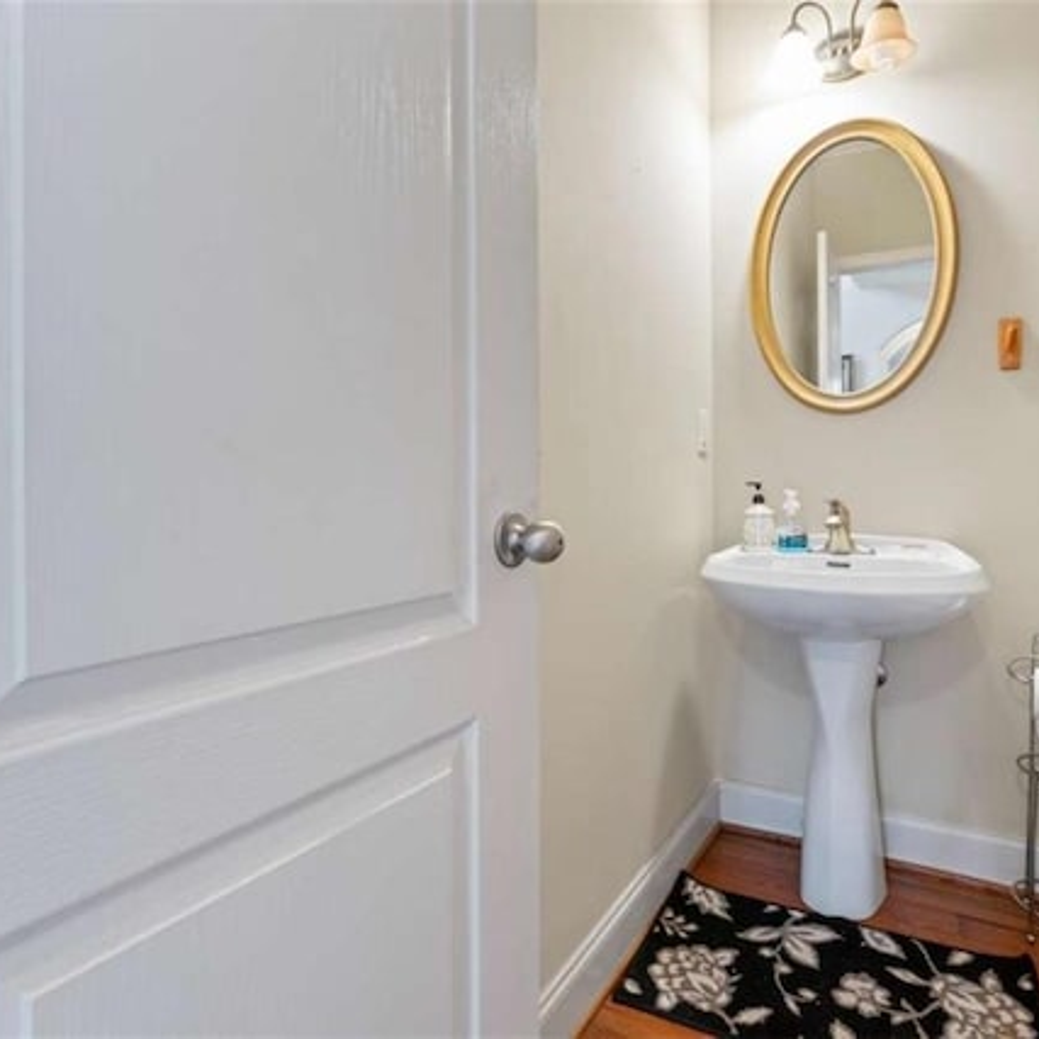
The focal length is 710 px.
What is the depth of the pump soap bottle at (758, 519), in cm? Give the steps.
Opposite edges: (758, 481), (758, 549)
True size ≈ 17.2 cm
Size in the image = 549 − 481 = 68 px
Depth = focal length × true size / size in the image = 710 × 17.2 / 68 = 179.6 cm
